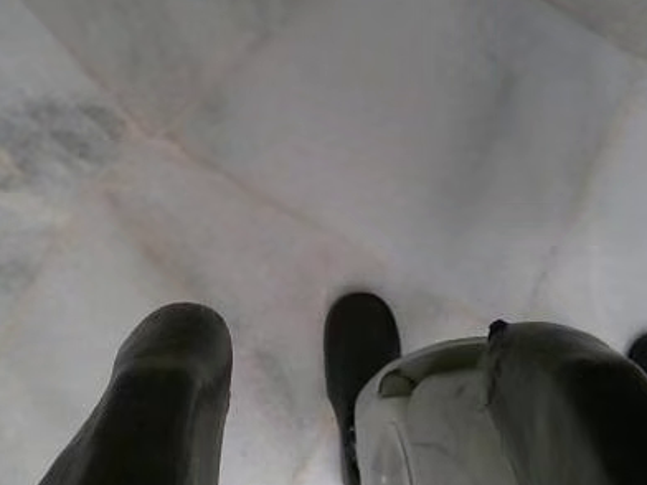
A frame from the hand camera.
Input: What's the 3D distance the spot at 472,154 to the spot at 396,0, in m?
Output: 0.16 m
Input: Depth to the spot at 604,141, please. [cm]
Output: 65 cm
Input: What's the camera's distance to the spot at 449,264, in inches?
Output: 25 in
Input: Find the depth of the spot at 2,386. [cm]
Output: 62 cm
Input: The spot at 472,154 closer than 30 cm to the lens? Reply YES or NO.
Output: NO
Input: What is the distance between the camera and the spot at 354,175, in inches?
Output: 25 in
